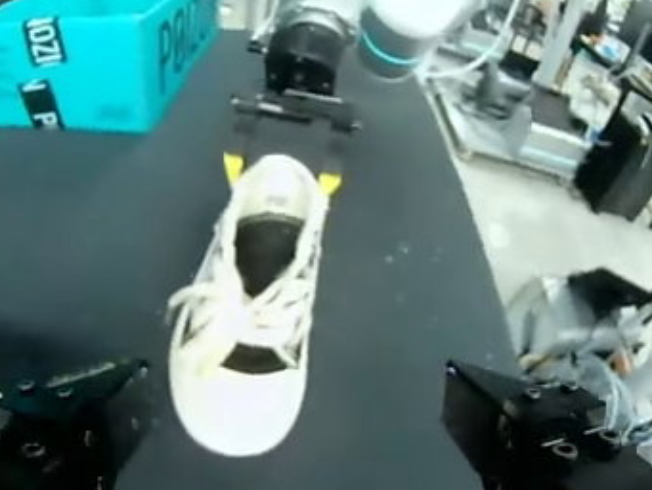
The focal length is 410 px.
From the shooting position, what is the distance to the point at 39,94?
38.2cm

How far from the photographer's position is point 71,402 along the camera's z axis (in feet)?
0.218

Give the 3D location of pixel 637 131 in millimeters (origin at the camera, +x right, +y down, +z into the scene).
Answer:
(1683, -574, 1623)

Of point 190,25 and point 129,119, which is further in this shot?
point 190,25

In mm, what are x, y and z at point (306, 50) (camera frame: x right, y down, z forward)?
(-14, -166, 319)

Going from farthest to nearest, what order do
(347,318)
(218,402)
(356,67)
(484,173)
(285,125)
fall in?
1. (484,173)
2. (356,67)
3. (285,125)
4. (347,318)
5. (218,402)

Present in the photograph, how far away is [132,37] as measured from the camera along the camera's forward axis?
35.2cm

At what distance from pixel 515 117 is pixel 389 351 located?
2026 mm

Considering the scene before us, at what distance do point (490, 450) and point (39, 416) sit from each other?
96mm

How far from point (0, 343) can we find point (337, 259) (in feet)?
1.056

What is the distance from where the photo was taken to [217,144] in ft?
1.552

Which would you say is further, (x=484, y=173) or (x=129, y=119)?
(x=484, y=173)

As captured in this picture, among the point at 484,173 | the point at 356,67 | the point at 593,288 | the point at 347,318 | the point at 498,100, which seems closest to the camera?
the point at 347,318

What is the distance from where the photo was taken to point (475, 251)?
1.483ft

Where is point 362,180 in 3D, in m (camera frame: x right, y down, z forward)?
(0.045, -0.078, 0.489)

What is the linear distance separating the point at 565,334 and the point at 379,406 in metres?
0.917

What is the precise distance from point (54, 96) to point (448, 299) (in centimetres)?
51.1

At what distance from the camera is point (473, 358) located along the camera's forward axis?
1.160 ft

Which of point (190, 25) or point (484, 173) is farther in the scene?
point (484, 173)

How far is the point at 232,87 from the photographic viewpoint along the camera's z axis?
1.887ft

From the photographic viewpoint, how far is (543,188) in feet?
6.851

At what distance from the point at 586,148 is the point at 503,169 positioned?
1.797 ft

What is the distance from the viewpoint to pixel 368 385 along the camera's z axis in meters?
0.315
